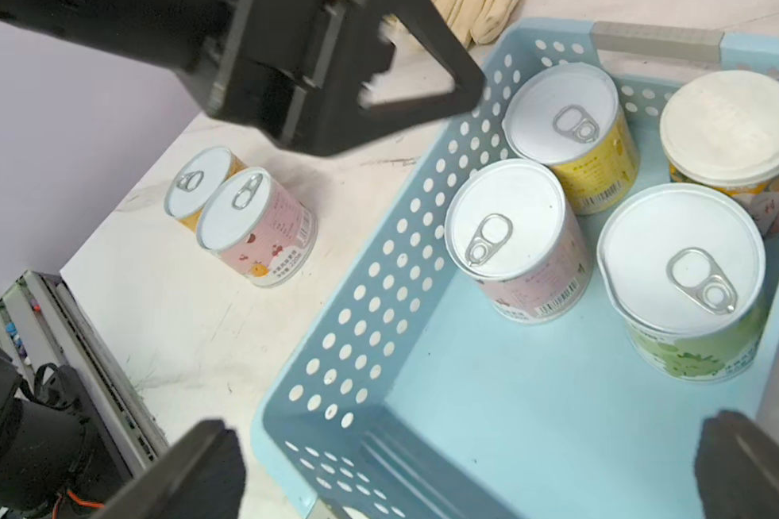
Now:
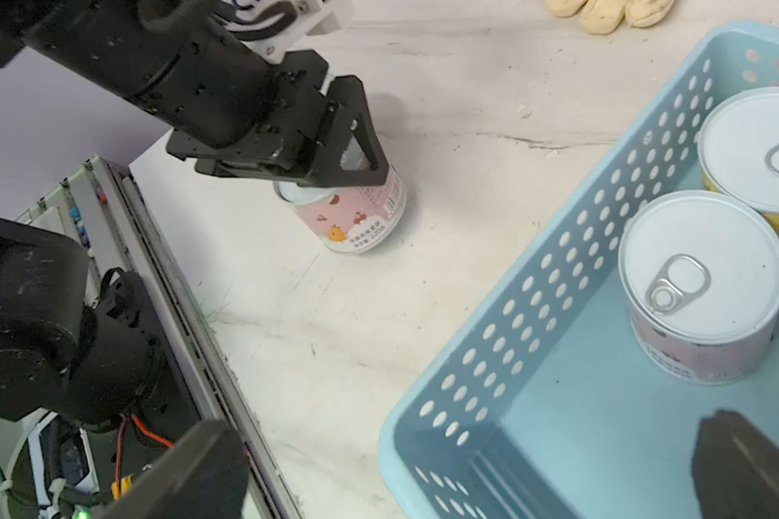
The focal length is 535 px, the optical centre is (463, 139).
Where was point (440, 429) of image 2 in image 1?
[318, 412]
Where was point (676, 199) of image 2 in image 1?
[488, 172]
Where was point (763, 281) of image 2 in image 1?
[550, 218]
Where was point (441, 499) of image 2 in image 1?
[309, 462]
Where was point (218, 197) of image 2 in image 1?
[146, 269]
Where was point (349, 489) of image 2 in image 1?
[265, 498]
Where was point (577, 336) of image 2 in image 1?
[444, 312]
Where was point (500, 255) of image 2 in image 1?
hidden
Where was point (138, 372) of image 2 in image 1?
[70, 449]
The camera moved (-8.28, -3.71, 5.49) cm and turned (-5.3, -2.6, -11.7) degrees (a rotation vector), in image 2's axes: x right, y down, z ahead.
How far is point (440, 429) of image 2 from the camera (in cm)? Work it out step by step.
Match in image 1: (318, 412)
Lens distortion: small, but non-square pixels can throw off triangulation
Depth ≈ 26.8 cm
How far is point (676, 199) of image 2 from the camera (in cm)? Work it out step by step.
Match in image 1: (488, 172)
Lens distortion: small
With the camera's turn undone = (488, 172) rotated by (5.3, 2.6, 11.7) degrees = (510, 130)
Shift in x = 510 − 676 = -166 px
Pixels from centre = 510 − 463 = 47 px
Depth = (focal length × move right − pixels from centre × move ahead) ÷ shift = (535 × (-8.28) − 47 × 5.49) ÷ (-166) = (-4429.8 − 258.03) ÷ (-166) = -4687.83 ÷ (-166) = 28.2 cm
